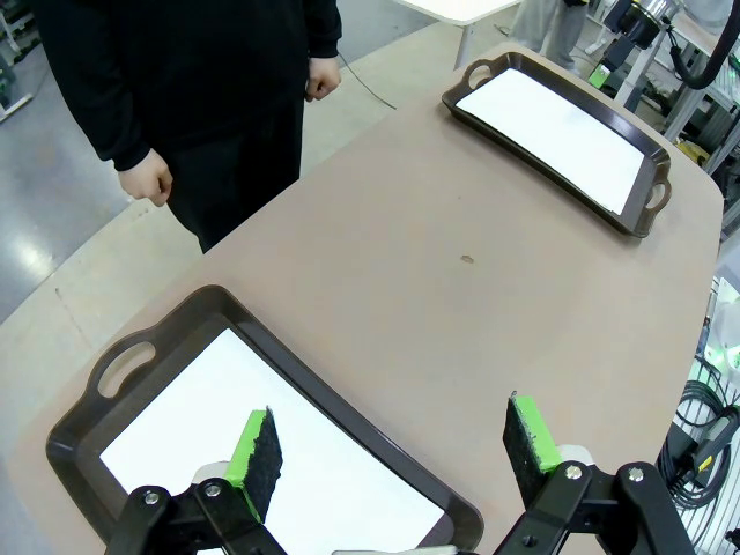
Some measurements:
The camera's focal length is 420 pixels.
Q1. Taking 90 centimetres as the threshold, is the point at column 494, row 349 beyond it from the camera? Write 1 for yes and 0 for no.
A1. 0

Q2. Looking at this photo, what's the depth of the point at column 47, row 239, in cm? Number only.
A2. 150.1

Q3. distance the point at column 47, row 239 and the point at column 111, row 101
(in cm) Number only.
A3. 152.5

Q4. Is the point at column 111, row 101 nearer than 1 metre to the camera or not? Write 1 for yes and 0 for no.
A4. 1

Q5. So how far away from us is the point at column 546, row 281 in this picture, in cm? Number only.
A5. 50.3

